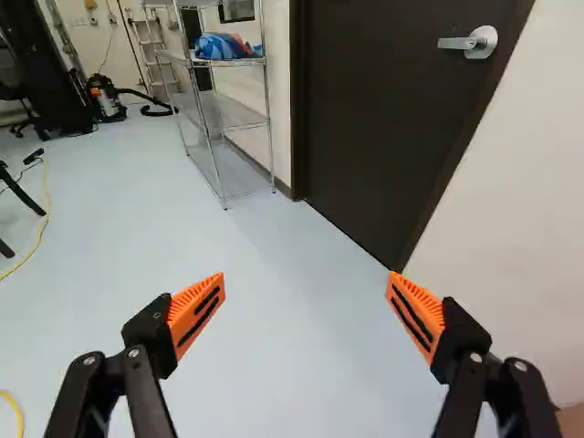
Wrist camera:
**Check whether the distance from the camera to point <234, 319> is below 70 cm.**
No.

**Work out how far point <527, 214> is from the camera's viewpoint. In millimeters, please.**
Approximately 536 mm.

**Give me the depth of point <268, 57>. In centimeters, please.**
Estimated at 109.6 cm.

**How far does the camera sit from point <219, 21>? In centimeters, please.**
136.5 cm or so.

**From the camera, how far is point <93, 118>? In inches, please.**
The depth is 115.3 in.

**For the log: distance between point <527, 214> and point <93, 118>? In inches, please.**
Somewhere around 174.6 in.

